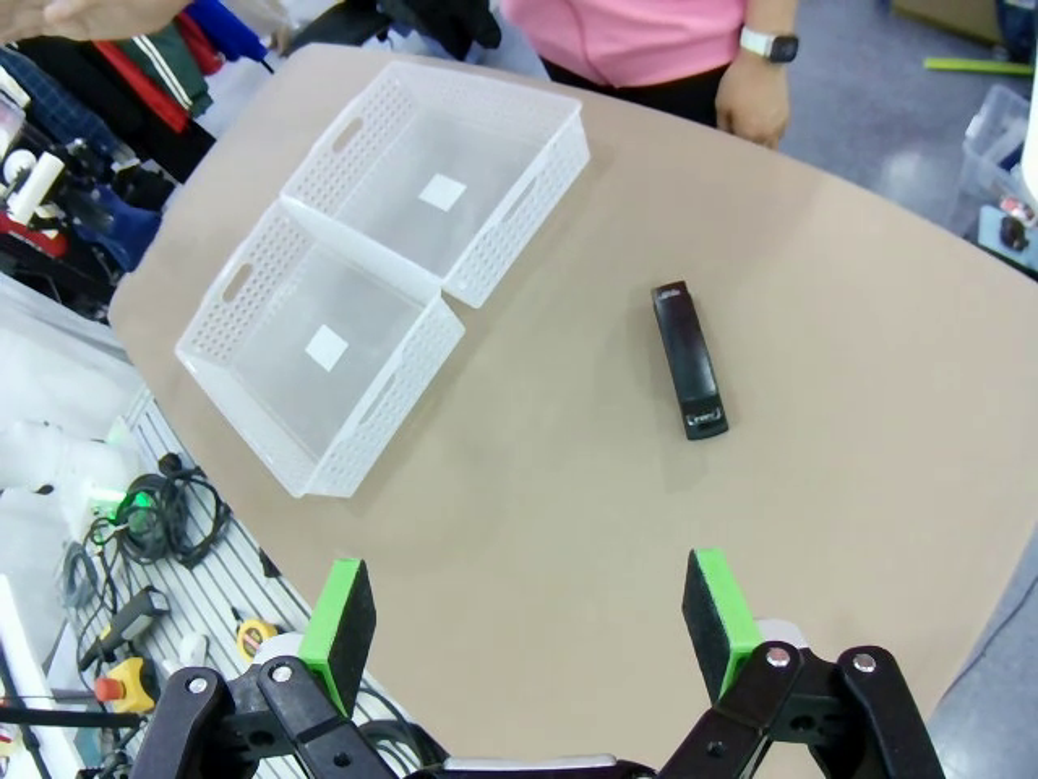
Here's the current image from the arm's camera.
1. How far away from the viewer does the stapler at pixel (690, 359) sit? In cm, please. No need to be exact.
41 cm
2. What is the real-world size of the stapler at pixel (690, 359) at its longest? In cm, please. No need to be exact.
12 cm
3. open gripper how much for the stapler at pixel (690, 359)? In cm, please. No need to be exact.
3 cm
